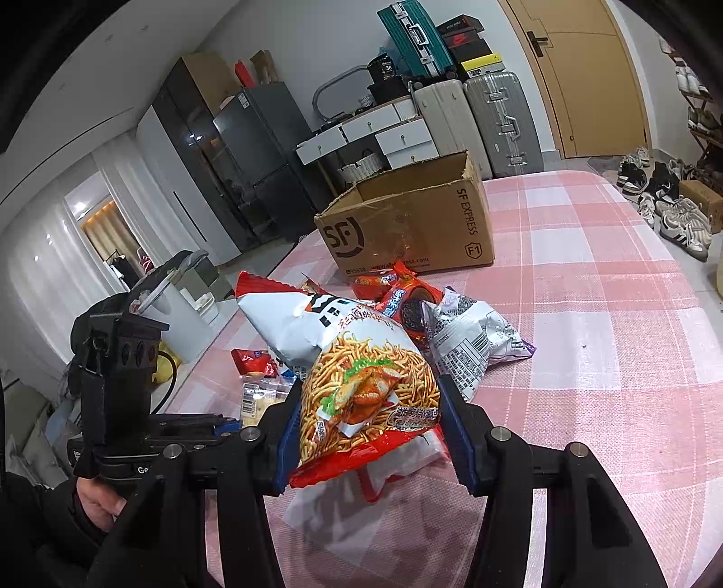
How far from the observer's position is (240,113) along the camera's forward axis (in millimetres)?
1845

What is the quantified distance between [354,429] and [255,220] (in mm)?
3359

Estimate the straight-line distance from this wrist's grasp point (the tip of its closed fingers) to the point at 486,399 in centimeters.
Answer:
11.8

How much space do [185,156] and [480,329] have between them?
3.85 m

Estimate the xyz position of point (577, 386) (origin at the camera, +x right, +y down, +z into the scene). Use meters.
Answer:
(0.157, 0.056, 0.167)

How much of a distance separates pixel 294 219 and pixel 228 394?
256.5 cm

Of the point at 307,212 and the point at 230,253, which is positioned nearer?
the point at 307,212

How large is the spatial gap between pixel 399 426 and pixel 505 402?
5.17 inches

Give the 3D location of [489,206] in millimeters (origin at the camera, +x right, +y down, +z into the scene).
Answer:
(205, -191, 441)

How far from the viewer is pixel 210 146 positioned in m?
2.30

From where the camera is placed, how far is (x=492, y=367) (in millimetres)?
219

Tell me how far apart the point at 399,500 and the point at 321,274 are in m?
0.42

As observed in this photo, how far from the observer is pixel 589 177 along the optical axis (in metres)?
0.38

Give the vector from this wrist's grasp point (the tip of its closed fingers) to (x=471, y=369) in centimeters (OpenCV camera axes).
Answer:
(6.9, 0.4, 6.1)

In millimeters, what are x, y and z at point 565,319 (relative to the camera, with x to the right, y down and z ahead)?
(178, 5, 215)

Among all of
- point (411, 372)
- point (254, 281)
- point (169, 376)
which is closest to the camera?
point (411, 372)

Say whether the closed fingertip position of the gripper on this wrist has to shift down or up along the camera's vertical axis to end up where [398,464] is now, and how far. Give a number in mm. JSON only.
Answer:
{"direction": "down", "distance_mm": 65}

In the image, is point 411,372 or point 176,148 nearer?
point 411,372

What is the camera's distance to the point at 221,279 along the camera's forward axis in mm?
2055

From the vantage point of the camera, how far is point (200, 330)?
794mm

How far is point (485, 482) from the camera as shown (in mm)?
63

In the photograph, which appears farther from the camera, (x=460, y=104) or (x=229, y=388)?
(x=460, y=104)

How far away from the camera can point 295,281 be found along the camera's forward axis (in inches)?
21.46

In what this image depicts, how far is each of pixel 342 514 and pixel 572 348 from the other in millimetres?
232

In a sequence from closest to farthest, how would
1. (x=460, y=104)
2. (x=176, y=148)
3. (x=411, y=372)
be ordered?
(x=411, y=372)
(x=460, y=104)
(x=176, y=148)

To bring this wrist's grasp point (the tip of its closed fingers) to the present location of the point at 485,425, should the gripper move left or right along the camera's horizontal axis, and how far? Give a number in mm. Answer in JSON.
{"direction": "right", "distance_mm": 37}

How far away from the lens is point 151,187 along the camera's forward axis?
269.2cm
